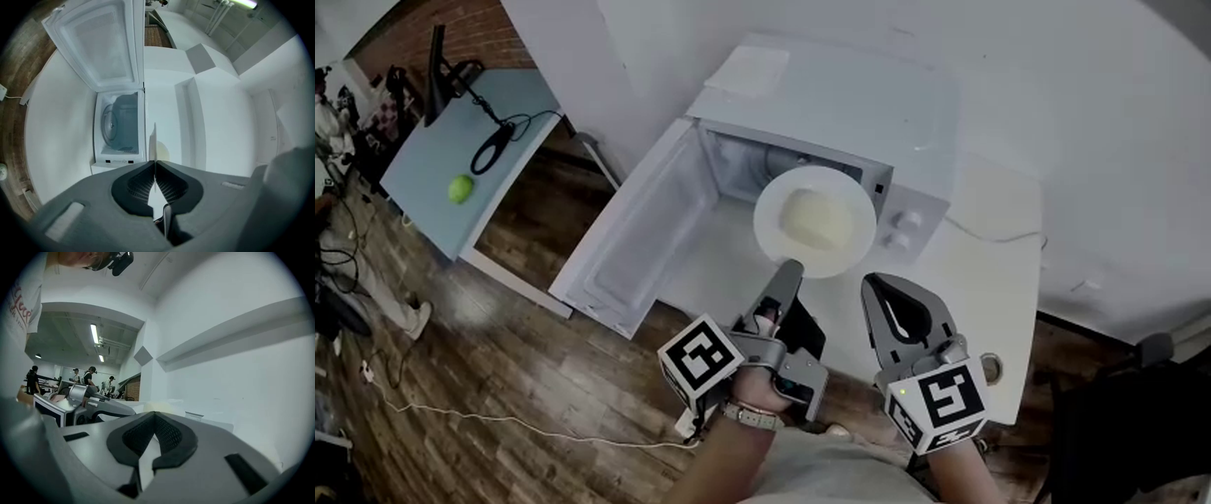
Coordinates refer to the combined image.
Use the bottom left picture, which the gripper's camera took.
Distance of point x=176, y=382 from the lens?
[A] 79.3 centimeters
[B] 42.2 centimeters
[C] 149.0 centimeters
A
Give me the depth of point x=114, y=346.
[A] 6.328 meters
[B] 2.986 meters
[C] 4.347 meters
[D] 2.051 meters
B
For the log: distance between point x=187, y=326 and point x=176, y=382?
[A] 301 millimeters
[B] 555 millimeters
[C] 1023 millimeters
B
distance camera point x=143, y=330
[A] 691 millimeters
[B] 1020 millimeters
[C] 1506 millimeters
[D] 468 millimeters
B
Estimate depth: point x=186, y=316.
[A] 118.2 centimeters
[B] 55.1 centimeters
B
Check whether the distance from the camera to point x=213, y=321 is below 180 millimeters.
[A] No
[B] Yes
A
